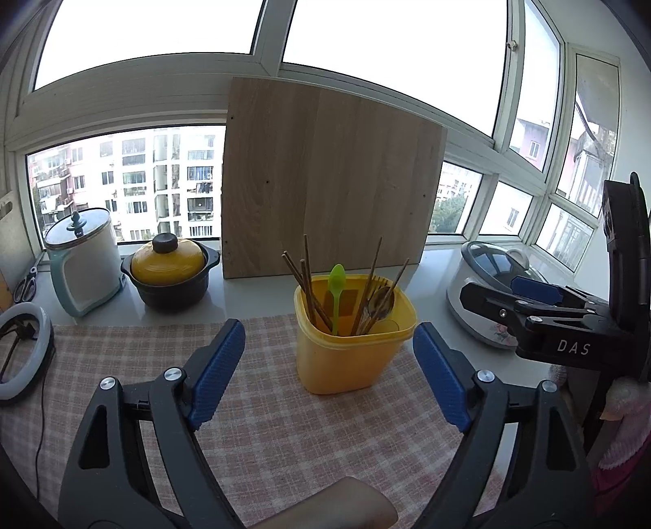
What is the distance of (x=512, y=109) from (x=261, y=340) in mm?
1137

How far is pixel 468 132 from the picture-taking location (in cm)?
69.1

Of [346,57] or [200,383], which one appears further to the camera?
[346,57]

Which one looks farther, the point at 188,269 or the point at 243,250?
the point at 243,250

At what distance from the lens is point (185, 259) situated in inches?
15.15

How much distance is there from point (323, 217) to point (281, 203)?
10.0 centimetres

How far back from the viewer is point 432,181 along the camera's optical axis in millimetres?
616

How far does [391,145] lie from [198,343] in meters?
0.56

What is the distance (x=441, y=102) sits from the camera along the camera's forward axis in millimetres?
620

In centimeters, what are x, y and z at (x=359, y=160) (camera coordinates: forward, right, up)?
(51.3, 7.3, 20.8)

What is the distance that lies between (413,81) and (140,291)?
0.83 meters

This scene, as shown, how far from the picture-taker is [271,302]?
1.559 feet

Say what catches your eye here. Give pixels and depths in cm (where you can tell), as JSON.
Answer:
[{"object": "white kettle", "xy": [81, 261]}, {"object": "yellow-lidded pot", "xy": [169, 271], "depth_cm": 35.6}, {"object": "yellow tub", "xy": [352, 342], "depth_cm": 24.3}, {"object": "checked cloth", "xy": [261, 411], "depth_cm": 27.7}]

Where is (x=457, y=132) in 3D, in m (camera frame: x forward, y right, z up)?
(0.608, 0.393, 0.372)

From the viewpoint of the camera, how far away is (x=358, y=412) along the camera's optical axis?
0.30 metres

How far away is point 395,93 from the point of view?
543 mm

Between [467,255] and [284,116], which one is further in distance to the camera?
[467,255]

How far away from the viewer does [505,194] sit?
39.55 inches
